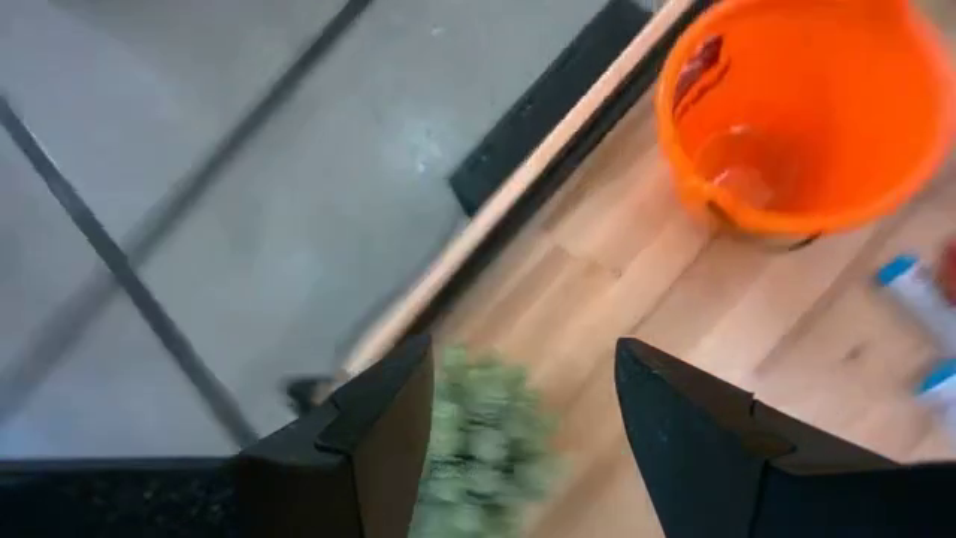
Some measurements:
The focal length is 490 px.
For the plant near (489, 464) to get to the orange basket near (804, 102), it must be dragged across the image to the right.
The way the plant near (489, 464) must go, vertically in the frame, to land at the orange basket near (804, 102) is up.
